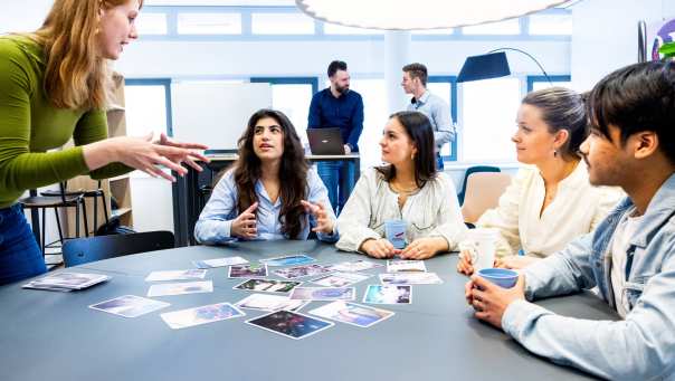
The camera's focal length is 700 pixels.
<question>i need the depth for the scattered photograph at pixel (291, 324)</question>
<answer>183 cm</answer>
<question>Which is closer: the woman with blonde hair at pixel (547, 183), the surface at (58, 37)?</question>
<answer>the surface at (58, 37)</answer>
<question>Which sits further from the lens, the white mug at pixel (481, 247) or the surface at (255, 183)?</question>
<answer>the surface at (255, 183)</answer>
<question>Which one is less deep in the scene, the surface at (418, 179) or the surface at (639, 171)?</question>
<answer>the surface at (639, 171)</answer>
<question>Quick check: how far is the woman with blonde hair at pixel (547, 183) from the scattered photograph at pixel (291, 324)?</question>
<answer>104 cm</answer>
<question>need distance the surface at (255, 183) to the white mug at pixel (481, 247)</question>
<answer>102 cm</answer>
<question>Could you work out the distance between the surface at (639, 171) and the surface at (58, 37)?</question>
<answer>164 cm</answer>
